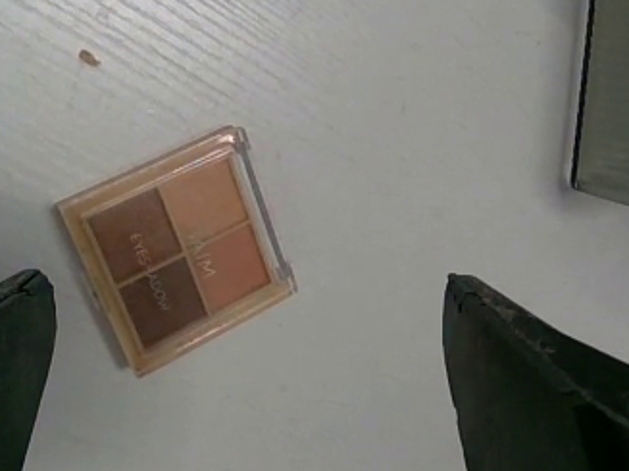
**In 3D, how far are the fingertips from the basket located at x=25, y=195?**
I don't see any basket in this image.

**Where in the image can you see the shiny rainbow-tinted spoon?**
I can't answer that: there isn't a shiny rainbow-tinted spoon in the photo.

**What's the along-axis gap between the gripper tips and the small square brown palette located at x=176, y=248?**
7.3 cm.

